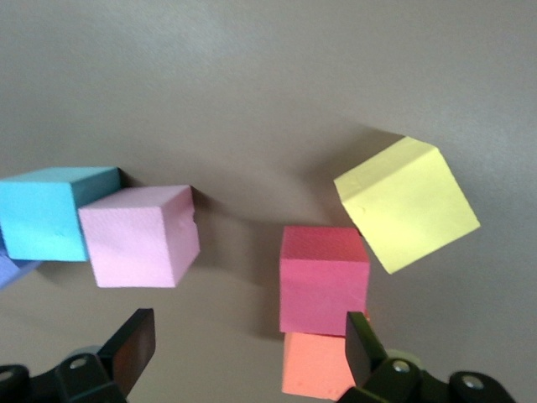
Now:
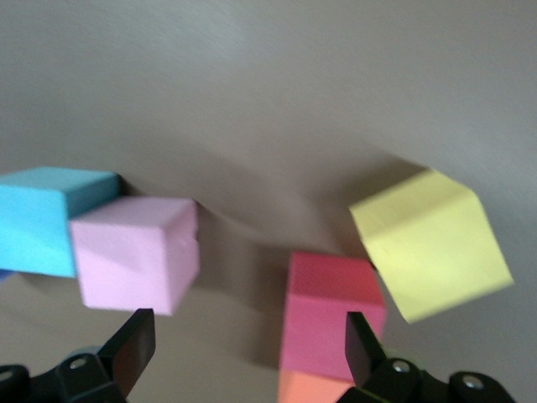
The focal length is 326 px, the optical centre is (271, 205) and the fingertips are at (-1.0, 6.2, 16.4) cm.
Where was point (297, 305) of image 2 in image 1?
[289, 268]
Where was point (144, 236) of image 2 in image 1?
[145, 215]
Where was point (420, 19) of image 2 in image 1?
out of view
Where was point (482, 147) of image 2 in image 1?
[447, 110]
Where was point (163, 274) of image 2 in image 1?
[165, 249]
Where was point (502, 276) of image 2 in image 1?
[469, 221]
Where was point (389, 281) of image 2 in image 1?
[369, 237]
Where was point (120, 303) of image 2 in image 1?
[129, 281]
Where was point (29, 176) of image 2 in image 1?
[39, 174]
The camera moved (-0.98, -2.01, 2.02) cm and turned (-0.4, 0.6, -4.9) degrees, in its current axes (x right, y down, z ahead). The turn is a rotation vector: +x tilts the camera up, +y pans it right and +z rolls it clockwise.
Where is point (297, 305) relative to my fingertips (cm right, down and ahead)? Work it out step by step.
Match in image 1: (289, 268)
Lens distortion: small
With the camera's turn undone = (289, 268) rotated by (0.4, -0.6, 4.9) degrees = (280, 267)
Parallax in y = 267 - 305 = -38 px
Pixels from centre = 267 - 205 = 62 px
Depth = (focal length * move down - pixels from centre * move ahead) / parallax = (326 * (-2.01) - 62 * 2.02) / (-38) = (-655.26 - 125.24) / (-38) = -780.5 / (-38) = 20.5 cm
Right of the camera = (x - centre x) * depth / focal length = (297 - 271) * 20.5 / 326 = 1.6 cm
Down from the camera = (y - centre y) * depth / focal length = (305 - 205) * 20.5 / 326 = 6.3 cm
Offset = (right, down, depth) - fingertips = (1.6, 6.3, 20.5) - (-1.0, 6.2, 16.4) = (2.6, 0.1, 4.1) cm
If I closed now, would that point be between the fingertips? no
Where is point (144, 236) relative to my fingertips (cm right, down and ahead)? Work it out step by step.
Match in image 1: (145, 215)
Lens distortion: small
With the camera's turn undone = (145, 215) rotated by (0.4, -0.6, 4.9) degrees = (141, 202)
Parallax in y = 202 - 236 = -34 px
Pixels from centre = 202 - 205 = -3 px
Depth = (focal length * move down - pixels from centre * move ahead) / parallax = (326 * (-2.01) - (-3) * 2.02) / (-34) = (-655.26 - (-6.06)) / (-34) = -649.2 / (-34) = 19.1 cm
Right of the camera = (x - centre x) * depth / focal length = (144 - 271) * 19.1 / 326 = -7.4 cm
Down from the camera = (y - centre y) * depth / focal length = (236 - 205) * 19.1 / 326 = 1.8 cm
Offset = (right, down, depth) - fingertips = (-7.4, 1.8, 19.1) - (-1.0, 6.2, 16.4) = (-6.4, -4.4, 2.7) cm
If I closed now, would that point be between the fingertips? no
